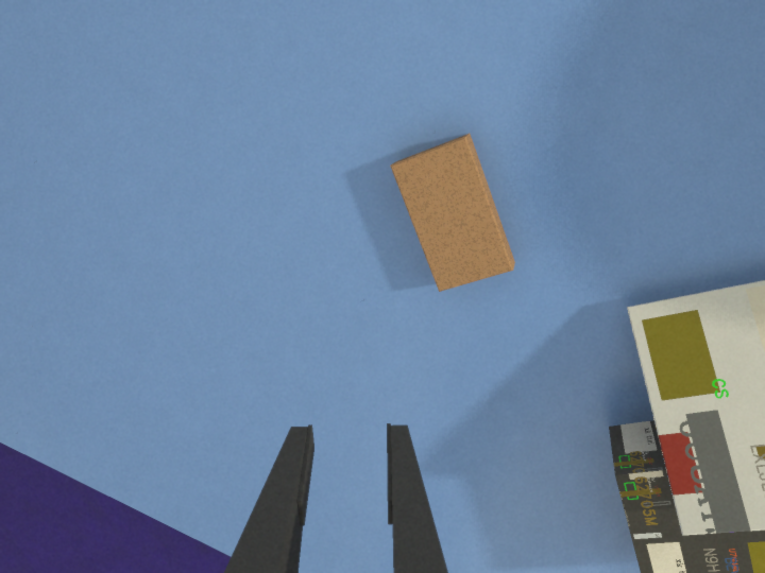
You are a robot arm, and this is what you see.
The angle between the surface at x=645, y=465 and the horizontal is 90°.
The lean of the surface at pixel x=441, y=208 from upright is 90°.
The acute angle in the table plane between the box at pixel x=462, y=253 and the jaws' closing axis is 69°.
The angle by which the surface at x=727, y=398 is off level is 34°.
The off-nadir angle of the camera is 26°.
